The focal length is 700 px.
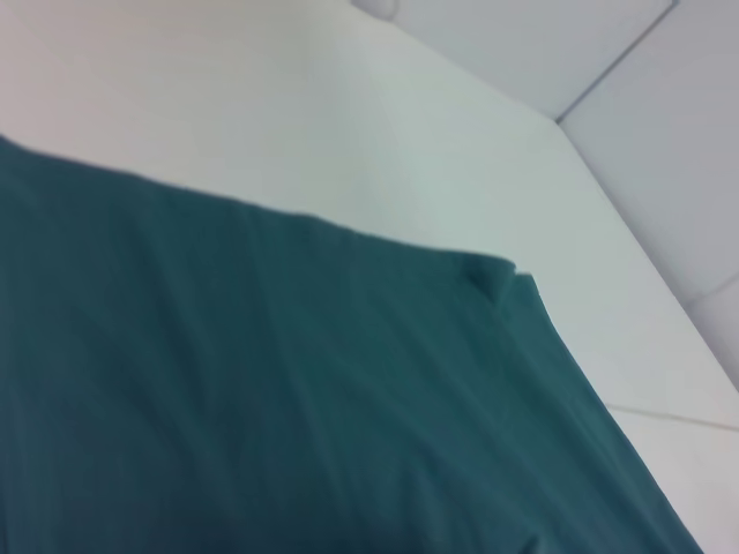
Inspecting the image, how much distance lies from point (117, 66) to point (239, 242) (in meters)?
0.159

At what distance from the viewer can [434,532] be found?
1.233 feet

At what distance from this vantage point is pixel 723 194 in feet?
3.089

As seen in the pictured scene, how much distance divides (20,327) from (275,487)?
0.135 meters

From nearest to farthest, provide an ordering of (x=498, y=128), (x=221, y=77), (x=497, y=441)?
(x=497, y=441), (x=221, y=77), (x=498, y=128)

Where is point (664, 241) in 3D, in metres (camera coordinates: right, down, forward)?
(0.425, -0.057, 0.998)

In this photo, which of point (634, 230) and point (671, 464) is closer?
point (671, 464)

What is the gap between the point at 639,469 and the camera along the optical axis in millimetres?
571

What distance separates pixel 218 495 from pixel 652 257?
0.854 meters

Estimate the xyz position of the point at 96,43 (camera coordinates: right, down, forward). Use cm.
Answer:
(-18.1, -16.3, 48.5)

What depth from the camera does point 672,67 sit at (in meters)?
1.006

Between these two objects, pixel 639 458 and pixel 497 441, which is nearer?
pixel 497 441

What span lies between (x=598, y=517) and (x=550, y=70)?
0.750 meters

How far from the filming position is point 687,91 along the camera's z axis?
0.988 metres

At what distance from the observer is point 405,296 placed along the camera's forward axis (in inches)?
20.09

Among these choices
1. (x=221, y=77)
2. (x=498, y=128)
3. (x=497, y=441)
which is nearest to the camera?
(x=497, y=441)

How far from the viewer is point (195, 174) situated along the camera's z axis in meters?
0.462

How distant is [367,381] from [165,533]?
165mm

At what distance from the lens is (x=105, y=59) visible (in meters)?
0.480

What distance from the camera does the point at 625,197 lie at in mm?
1050

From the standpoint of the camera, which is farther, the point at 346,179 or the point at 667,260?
the point at 667,260

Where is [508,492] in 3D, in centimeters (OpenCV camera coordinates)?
(9.0, 13.0, 43.7)

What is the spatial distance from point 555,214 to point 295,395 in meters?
0.567
